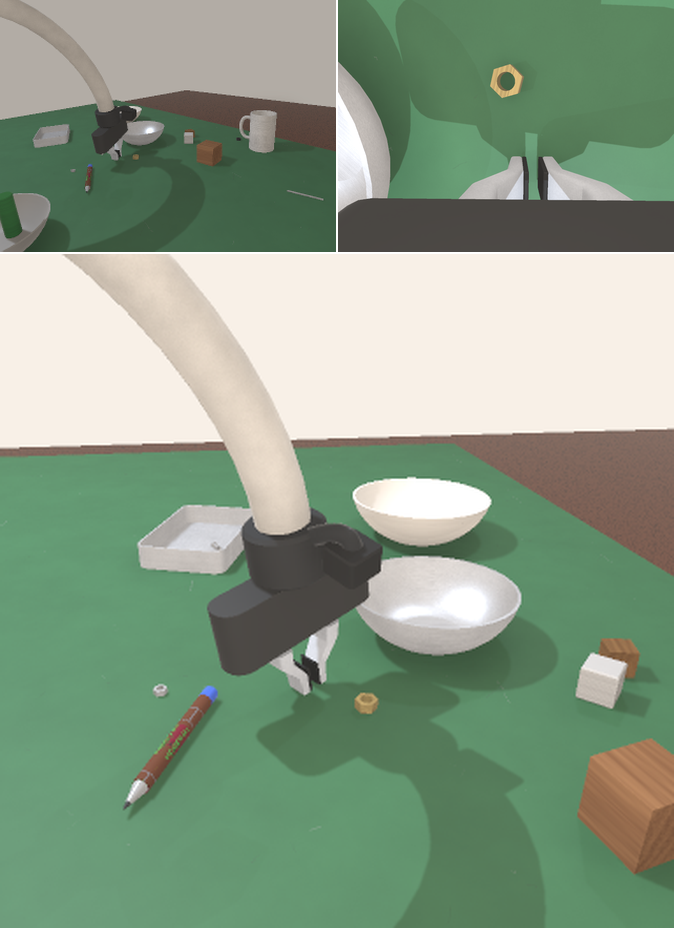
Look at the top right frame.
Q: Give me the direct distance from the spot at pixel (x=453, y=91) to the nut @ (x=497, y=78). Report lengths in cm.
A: about 3.1 cm
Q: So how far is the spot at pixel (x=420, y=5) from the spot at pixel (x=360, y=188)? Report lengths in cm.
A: about 13.3 cm
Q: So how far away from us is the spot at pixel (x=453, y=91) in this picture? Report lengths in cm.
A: about 13.1 cm
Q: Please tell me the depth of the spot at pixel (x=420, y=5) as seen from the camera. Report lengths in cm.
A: about 12.4 cm
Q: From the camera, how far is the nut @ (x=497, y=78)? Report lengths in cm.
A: about 11.7 cm
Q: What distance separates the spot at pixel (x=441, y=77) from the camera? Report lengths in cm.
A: about 13.1 cm
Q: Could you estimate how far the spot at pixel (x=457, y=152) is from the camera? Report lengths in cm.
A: about 14.0 cm
